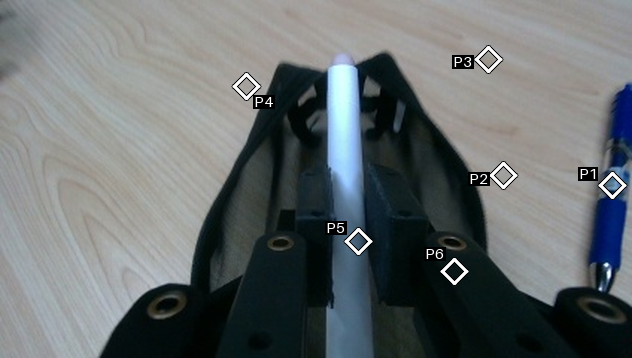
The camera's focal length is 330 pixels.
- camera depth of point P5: 9.0 centimeters
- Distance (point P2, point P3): 10.0 centimeters
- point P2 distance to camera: 19.2 centimeters
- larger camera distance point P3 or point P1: point P3
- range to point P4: 24.7 centimeters
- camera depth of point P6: 6.2 centimeters
